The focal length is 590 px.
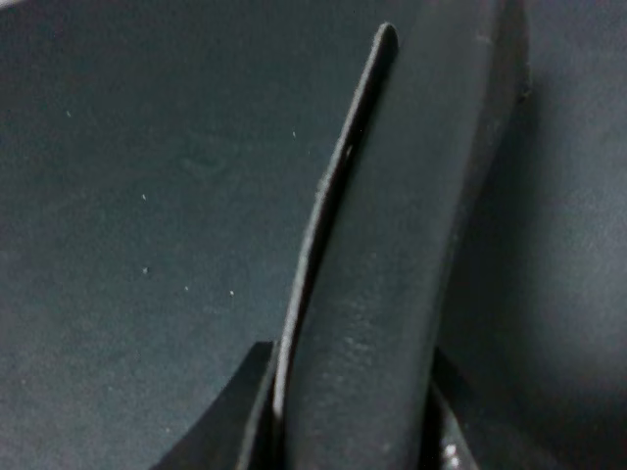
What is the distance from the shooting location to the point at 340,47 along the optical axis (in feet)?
0.866

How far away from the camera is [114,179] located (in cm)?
25.0

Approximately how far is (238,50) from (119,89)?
0.056m

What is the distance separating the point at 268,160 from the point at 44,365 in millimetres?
117

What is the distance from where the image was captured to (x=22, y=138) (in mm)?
260

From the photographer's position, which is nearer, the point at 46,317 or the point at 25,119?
the point at 46,317

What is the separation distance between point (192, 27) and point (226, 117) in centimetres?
5.1

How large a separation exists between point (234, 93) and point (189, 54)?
1.18 inches

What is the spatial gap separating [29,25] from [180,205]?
0.121m

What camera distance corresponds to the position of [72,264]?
0.239 m

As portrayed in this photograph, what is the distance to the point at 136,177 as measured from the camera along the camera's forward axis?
0.250 m

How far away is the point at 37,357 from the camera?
0.227 metres

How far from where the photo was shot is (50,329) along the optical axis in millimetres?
231

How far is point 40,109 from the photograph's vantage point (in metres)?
0.265

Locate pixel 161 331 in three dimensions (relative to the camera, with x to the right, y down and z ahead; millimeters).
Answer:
(-58, 38, 227)

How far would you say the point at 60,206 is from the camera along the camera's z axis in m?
0.248

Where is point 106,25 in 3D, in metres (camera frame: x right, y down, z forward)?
(-0.095, -0.095, 0.278)

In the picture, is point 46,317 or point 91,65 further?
point 91,65

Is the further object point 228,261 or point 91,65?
point 91,65

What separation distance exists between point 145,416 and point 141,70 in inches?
5.84

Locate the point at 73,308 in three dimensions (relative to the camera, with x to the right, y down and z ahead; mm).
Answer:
(-92, 30, 233)
